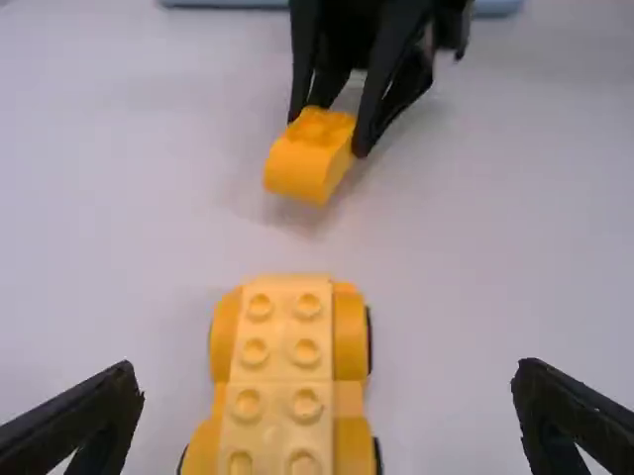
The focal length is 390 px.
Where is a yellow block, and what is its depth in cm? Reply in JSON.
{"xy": [311, 157], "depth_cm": 17.7}
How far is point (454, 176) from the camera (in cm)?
23.1
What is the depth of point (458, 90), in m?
0.289
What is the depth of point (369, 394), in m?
0.153
